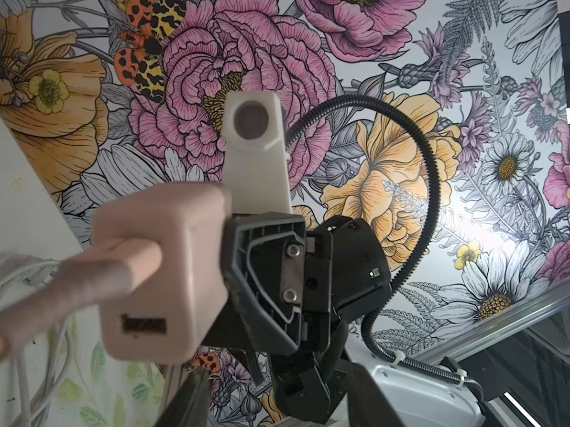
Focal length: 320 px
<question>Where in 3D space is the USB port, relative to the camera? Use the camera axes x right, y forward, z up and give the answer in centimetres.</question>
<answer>[-3.5, 8.2, -2.9]</answer>
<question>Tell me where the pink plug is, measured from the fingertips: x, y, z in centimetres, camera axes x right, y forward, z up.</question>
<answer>[-2.8, -1.6, 3.6]</answer>
